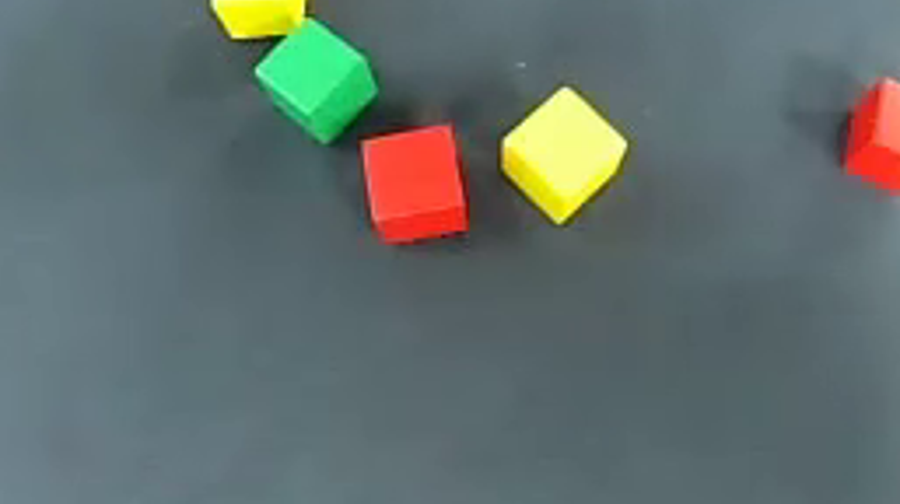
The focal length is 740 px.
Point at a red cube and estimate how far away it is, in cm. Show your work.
Location: (414, 180)
Edges: (370, 192), (460, 177)
Size in the image = √((460 − 370)² + (192 − 177)²) = 91 px
Real size ≈ 3.0 cm
Depth = focal length × real size ÷ size in the image = 740 × 3.0 ÷ 91 = 24.4 cm
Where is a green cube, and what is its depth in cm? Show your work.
Location: (313, 75)
Edges: (286, 111), (350, 46)
Size in the image = √((350 − 286)² + (111 − 46)²) = 91 px
Real size ≈ 3.2 cm
Depth = focal length × real size ÷ size in the image = 740 × 3.2 ÷ 91 = 26.0 cm
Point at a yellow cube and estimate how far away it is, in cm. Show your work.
Location: (562, 152)
Edges: (527, 117), (596, 186)
Size in the image = √((596 − 527)² + (186 − 117)²) = 98 px
Real size ≈ 3.3 cm
Depth = focal length × real size ÷ size in the image = 740 × 3.3 ÷ 98 = 24.9 cm
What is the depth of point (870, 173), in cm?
26.0
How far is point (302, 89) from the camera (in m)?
0.249
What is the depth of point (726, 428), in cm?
24.8
